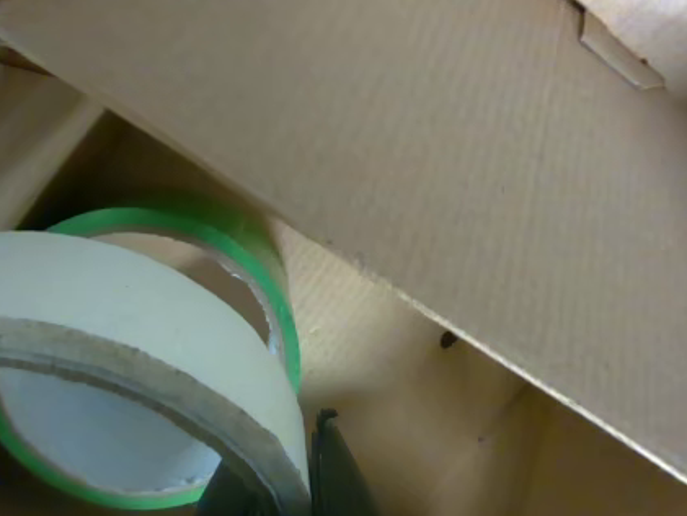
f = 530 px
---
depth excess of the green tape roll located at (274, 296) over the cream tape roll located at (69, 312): 3 inches.
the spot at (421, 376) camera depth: 8 inches.
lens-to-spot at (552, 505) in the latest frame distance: 7 inches.
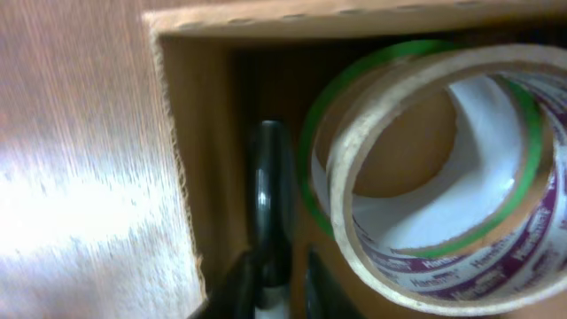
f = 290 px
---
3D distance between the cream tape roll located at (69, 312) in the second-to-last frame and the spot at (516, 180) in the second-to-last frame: 4 inches.
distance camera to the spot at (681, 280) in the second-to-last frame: 6 inches.
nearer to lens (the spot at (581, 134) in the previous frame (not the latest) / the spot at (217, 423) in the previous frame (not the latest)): The spot at (217, 423) in the previous frame (not the latest).
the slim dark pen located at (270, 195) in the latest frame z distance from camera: 3 inches.
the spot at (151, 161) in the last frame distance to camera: 7 inches.
